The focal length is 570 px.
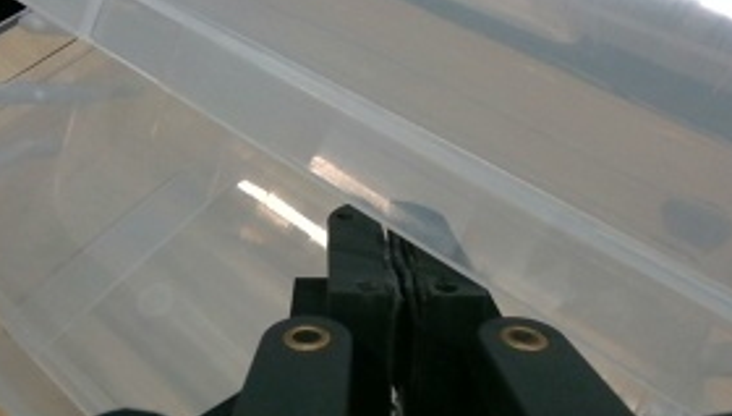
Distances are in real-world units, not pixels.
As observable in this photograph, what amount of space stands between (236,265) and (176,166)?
9.8 cm

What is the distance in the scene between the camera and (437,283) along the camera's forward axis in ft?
0.283

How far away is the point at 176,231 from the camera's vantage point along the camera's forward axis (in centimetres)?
36.7

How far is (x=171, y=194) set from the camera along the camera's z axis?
0.385 metres

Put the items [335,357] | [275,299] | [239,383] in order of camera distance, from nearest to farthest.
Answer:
[335,357], [239,383], [275,299]

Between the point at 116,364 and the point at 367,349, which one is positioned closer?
the point at 367,349

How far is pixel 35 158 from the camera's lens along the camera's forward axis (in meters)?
0.402

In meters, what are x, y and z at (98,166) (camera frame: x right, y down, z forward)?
(-0.193, -0.030, 0.399)

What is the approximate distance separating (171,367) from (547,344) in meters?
0.280

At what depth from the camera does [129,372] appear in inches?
12.13

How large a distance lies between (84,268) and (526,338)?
336 millimetres

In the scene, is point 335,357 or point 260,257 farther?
point 260,257

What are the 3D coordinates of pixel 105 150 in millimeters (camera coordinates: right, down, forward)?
(-192, -42, 408)

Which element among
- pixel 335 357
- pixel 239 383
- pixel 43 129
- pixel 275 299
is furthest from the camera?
pixel 43 129

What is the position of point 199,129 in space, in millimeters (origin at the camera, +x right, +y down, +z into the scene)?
(-125, -59, 423)

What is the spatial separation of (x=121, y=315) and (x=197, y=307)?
0.045 meters

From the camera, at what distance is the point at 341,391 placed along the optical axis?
6.3 cm

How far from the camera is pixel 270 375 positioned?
66mm

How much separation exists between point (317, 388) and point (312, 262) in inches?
11.48

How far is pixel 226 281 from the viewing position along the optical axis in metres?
0.346

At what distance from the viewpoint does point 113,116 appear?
16.95 inches

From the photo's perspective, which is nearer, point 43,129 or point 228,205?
point 228,205

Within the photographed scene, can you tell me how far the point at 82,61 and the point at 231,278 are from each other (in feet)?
0.854
